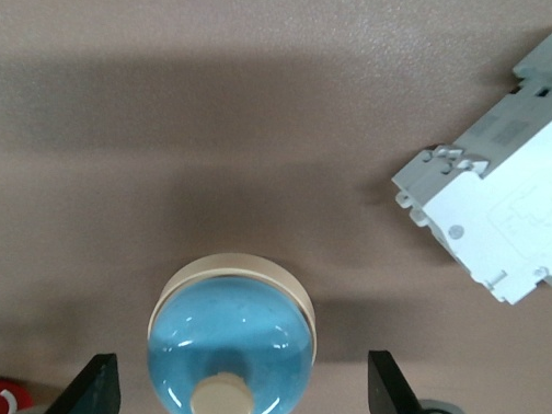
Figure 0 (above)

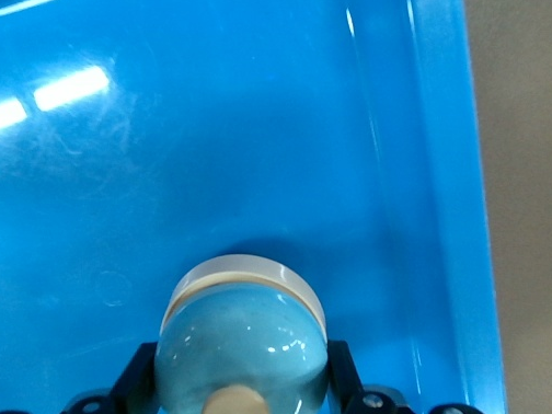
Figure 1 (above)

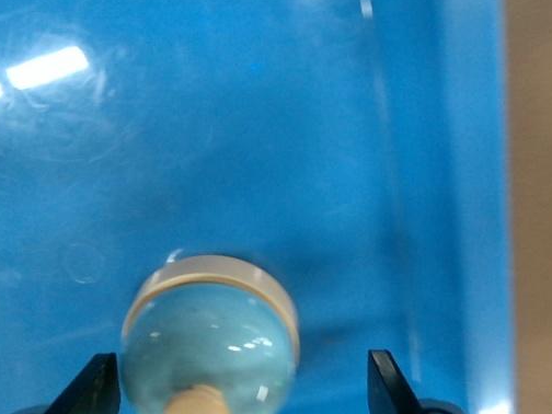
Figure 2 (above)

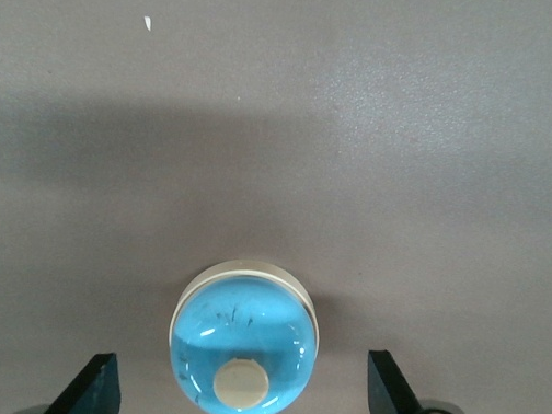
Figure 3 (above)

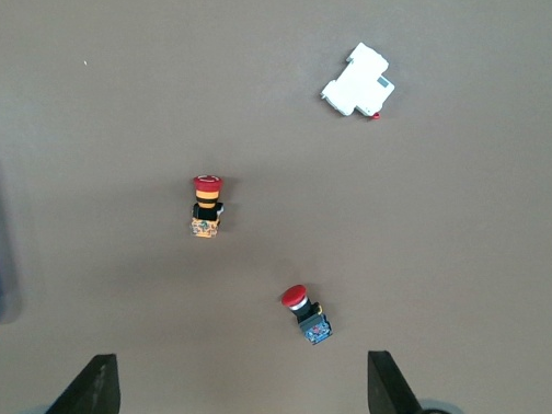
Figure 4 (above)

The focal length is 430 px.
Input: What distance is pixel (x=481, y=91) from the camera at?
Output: ~53.4 cm
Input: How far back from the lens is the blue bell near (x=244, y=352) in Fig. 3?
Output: ~15.4 cm
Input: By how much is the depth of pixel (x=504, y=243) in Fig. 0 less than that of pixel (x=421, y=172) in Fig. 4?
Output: 43.9 cm
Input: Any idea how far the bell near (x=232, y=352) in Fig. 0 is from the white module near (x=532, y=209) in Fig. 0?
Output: ~9.7 cm
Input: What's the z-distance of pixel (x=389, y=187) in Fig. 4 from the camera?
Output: ~56.4 cm
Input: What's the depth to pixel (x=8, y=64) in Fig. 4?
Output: ~54.0 cm
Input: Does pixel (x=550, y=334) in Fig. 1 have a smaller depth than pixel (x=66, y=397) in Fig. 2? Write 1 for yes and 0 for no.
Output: 0
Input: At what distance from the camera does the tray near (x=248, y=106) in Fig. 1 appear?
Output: ~14.8 cm
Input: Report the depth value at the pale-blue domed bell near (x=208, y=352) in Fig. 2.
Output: ~12.8 cm
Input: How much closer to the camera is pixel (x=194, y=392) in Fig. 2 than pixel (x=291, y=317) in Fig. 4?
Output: 48.0 cm
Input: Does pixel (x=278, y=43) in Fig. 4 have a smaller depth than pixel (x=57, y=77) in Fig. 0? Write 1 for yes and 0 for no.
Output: 0
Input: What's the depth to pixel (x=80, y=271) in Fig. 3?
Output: ~18.3 cm
